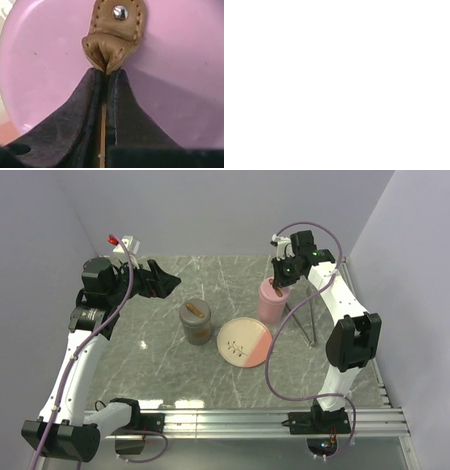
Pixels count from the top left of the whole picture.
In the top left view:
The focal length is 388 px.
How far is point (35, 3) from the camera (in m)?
0.152
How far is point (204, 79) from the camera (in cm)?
14.9
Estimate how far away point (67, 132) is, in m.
0.086
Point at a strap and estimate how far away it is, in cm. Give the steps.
Location: (115, 27)
Edges: (90, 21), (140, 39)
Span in the image = sqrt((140 - 90)^2 + (39 - 21)^2) = 53 px
Physical span: about 2.0 cm
Distance from the camera = focal length * physical span / span in the image = 388 * 2.0 / 53 = 14.6 cm
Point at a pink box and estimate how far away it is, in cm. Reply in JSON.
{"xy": [192, 62], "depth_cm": 14.8}
